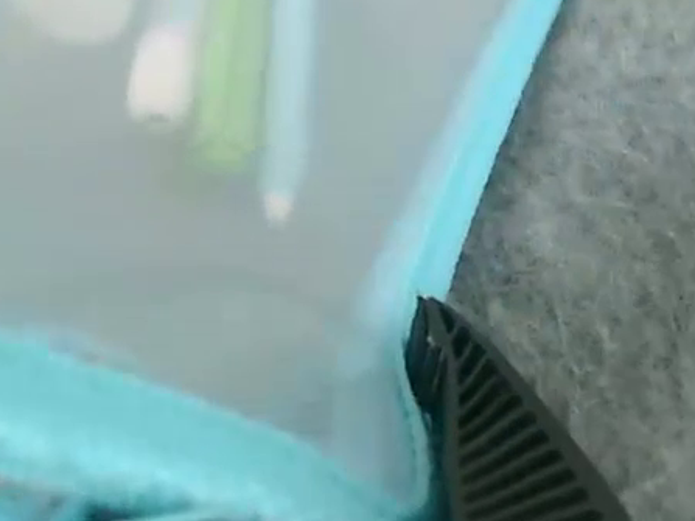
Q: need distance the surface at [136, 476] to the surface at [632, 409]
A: Approx. 16.0 cm.
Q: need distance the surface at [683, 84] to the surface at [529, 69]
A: Approx. 6.2 cm.
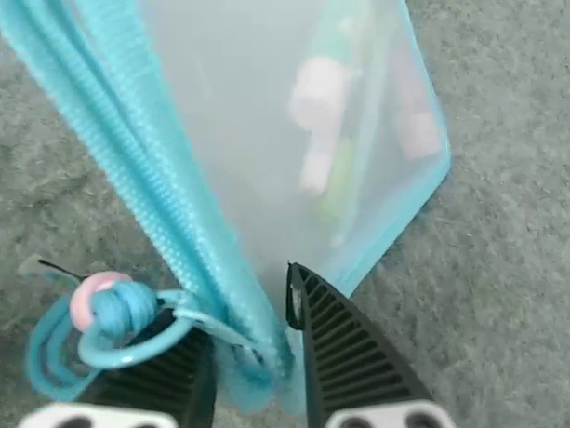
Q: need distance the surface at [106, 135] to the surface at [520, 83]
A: Approx. 28.1 cm.
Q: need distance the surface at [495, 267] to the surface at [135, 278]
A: Approx. 20.2 cm.
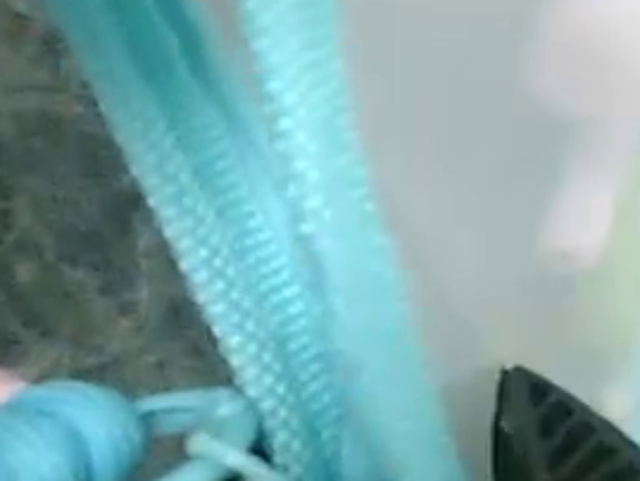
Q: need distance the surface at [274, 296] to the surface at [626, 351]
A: Approx. 11.6 cm.
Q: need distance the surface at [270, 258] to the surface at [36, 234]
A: Approx. 8.6 cm.
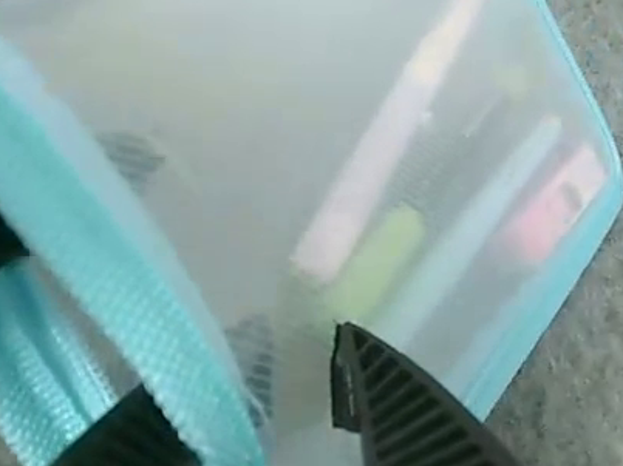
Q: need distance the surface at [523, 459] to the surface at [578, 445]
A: Approx. 2.2 cm.
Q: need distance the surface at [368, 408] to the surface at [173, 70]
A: Approx. 10.6 cm.
